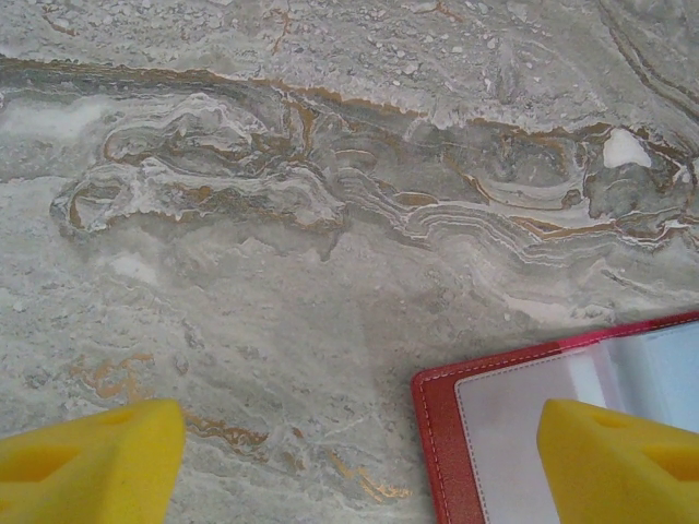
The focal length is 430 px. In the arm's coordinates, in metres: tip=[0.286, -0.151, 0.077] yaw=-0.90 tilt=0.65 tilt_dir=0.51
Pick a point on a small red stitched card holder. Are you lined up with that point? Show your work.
Small red stitched card holder: at (478, 406)
Going straight down, the gripper lands at: (340, 393)
Offset right in the image: about 0.050 m
Offset up in the image: about -0.006 m
Image right, in the arm's axes = (cos(yaw), sin(yaw)) = (cos(-0.90), sin(-0.90)) = (0.622, -0.783)
Image up, in the arm's axes = (-sin(yaw), cos(yaw)) = (0.783, 0.622)
Move = offset right * image right + offset up * image up = 0.050 * (0.622, -0.783) + (-0.006) * (0.783, 0.622) = (0.026, -0.043) m
Goal = tip + move = (0.286, -0.151) + (0.026, -0.043) = (0.312, -0.194) m
Distance to move = sqrt(0.026^2 + (-0.043)^2) = 0.050 m
Lined up (within 0.02 m)? 0.050 >= 0.02, so no
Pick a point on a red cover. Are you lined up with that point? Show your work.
Red cover: at (452, 483)
Going straight down, the gripper lands at: (340, 393)
Offset right in the image: about 0.040 m
Offset up in the image: about -0.032 m
Image right, in the arm's axes = (cos(yaw), sin(yaw)) = (cos(-0.90), sin(-0.90)) = (0.622, -0.783)
Image up, in the arm's axes = (-sin(yaw), cos(yaw)) = (0.783, 0.622)
Move = offset right * image right + offset up * image up = 0.040 * (0.622, -0.783) + (-0.032) * (0.783, 0.622) = (0.000, -0.051) m
Goal = tip + move = (0.286, -0.151) + (0.000, -0.051) = (0.286, -0.202) m
Distance to move = sqrt(0.000^2 + (-0.051)^2) = 0.051 m
Lined up (within 0.02 m)? 0.051 >= 0.02, so no
